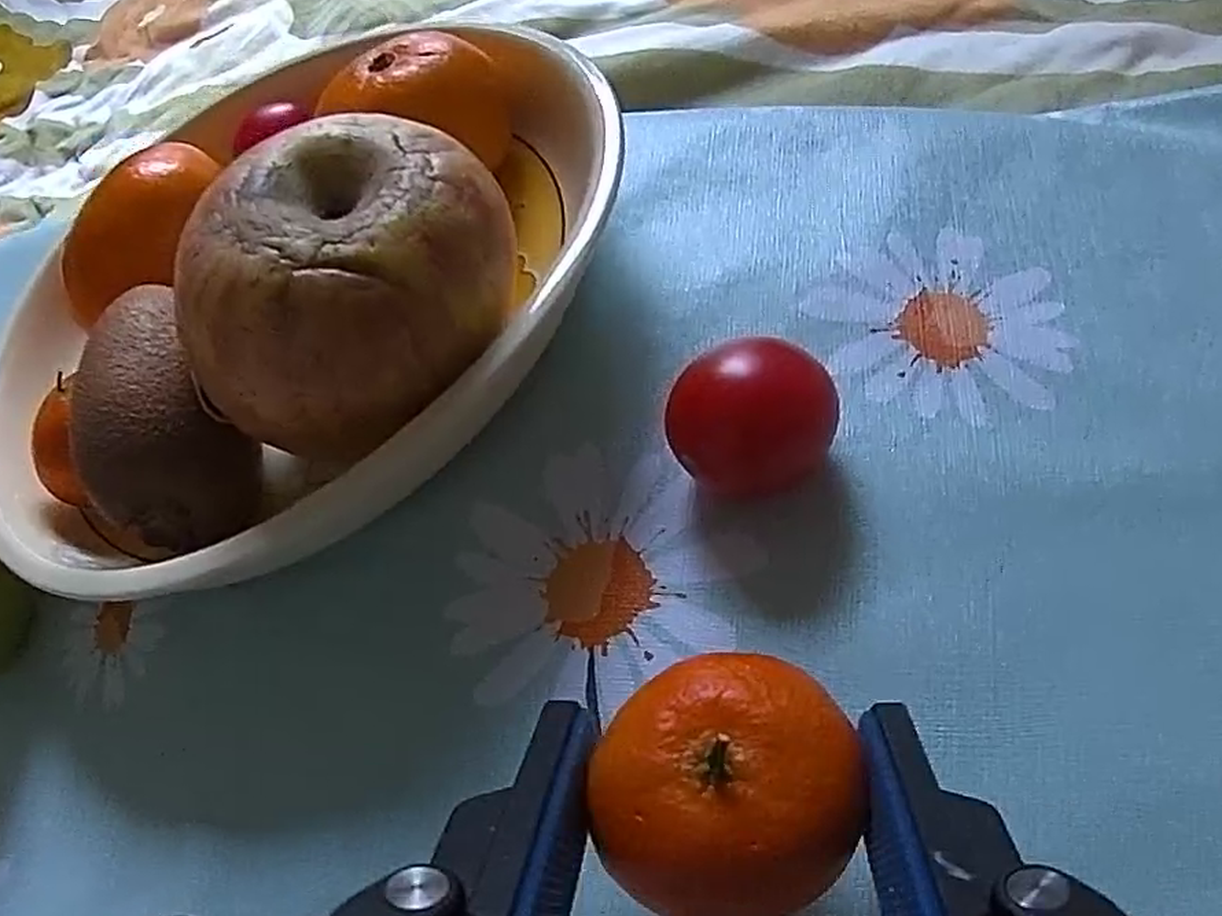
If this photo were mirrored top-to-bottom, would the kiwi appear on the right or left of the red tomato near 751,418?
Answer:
Left
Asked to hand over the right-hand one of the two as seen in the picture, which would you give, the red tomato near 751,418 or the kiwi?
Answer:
The red tomato
